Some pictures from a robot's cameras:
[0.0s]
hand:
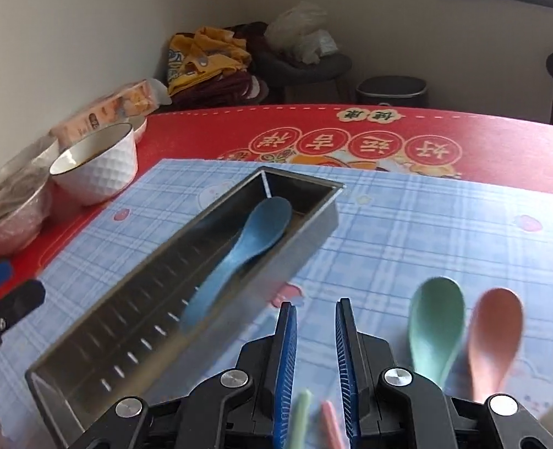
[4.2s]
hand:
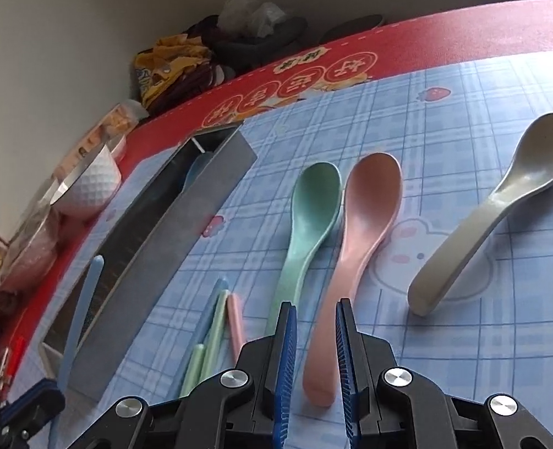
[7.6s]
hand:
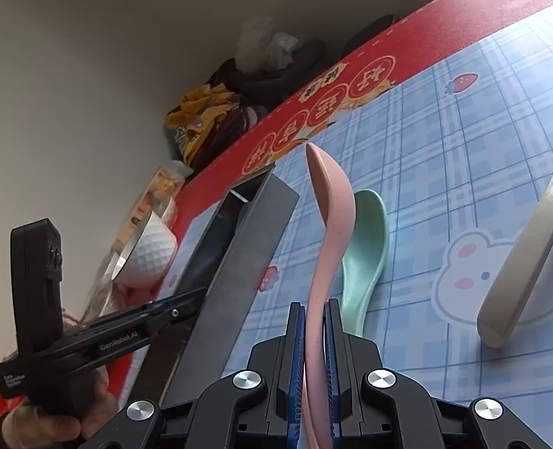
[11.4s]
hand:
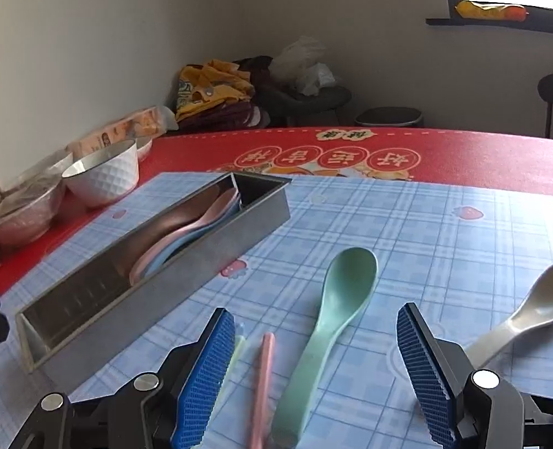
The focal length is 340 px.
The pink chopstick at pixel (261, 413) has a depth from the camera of 168 mm.
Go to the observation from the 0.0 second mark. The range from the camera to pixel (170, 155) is 521 mm.
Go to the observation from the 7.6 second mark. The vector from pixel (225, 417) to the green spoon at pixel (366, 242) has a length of 143 mm.
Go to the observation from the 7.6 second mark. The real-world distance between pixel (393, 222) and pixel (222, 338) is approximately 156 mm.
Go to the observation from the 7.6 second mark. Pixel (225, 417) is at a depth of 65 mm.
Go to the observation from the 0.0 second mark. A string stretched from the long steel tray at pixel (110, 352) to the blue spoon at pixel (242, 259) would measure 135 mm.
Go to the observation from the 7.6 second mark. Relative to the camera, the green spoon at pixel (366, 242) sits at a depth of 189 mm.
